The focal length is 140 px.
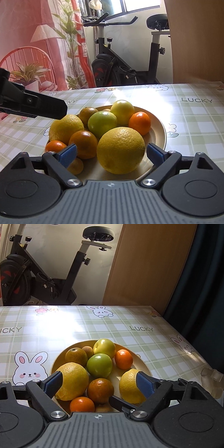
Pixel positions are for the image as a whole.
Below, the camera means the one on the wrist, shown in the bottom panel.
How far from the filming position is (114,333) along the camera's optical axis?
0.38 metres

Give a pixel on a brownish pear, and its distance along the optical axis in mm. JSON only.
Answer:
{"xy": [76, 357], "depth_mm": 231}

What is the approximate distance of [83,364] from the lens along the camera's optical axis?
234mm

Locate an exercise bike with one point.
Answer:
(42, 270)

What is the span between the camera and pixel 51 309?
1.305 feet

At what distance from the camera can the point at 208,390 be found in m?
0.28

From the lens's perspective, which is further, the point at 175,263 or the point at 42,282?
the point at 42,282

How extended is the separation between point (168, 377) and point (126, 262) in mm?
468

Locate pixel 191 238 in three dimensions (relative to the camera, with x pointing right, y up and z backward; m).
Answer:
(0.353, 0.414, -0.418)

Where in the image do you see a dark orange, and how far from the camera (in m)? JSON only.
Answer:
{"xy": [100, 390], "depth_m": 0.188}

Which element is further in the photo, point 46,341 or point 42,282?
point 42,282

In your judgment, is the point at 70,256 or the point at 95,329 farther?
the point at 70,256

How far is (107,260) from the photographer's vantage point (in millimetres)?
1152

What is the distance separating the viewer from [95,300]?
4.447ft

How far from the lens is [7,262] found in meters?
0.75

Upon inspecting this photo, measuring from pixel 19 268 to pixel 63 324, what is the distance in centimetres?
86.5

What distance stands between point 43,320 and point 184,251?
0.60 meters

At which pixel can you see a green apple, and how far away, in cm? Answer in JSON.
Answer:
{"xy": [100, 365], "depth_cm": 22.6}

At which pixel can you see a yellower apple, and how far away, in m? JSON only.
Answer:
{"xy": [104, 347], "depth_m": 0.262}

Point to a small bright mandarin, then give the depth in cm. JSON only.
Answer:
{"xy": [123, 359], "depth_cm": 26.6}

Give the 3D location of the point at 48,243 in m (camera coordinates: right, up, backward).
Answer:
(-0.533, 0.828, -0.942)

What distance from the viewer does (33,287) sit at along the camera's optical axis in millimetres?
929

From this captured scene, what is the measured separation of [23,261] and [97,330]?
909 mm
